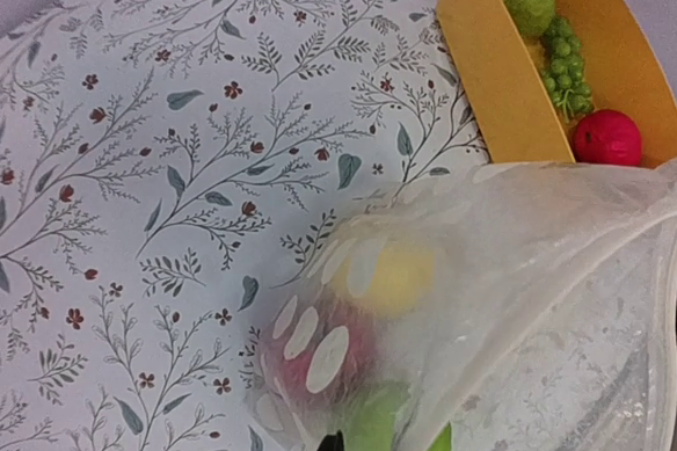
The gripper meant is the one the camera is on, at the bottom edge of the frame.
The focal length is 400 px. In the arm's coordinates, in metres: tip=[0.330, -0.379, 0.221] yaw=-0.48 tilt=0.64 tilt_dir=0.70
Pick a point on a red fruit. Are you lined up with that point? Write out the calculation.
Red fruit: pixel (606, 138)
Spot straight below the gripper: (368, 450)
Gap right in the image ≈ 0.301 m
Gap up in the image ≈ 0.202 m
Image right, in the arm's axes = (cos(yaw), sin(yaw)) = (cos(-0.48), sin(-0.48)) = (0.887, -0.462)
Image up, in the arm's axes = (-sin(yaw), cos(yaw)) = (0.462, 0.887)
Move = gap right × image right + gap up × image up = 0.301 × (0.887, -0.462) + 0.202 × (0.462, 0.887) = (0.360, 0.040) m
Target = tip + move = (0.330, -0.379) + (0.360, 0.040) = (0.690, -0.339) m
Distance to move = √(0.360² + 0.040²) = 0.362 m
Lined up (within 0.02 m)? 0.362 ≥ 0.02, so no
